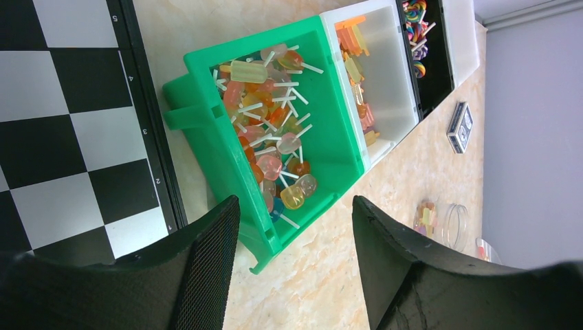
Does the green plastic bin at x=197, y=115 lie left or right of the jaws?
From the hand's current position, the green plastic bin at x=197, y=115 is to the left.

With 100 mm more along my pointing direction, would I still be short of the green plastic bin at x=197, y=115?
no

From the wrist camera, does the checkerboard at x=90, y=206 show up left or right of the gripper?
With the gripper as reference, the checkerboard at x=90, y=206 sits to the left.

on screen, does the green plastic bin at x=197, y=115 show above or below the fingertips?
The green plastic bin at x=197, y=115 appears above the fingertips in the picture.

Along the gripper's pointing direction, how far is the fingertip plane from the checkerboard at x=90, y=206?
Measured along the approach axis, the fingertips are short of the checkerboard at x=90, y=206 by 16 mm.

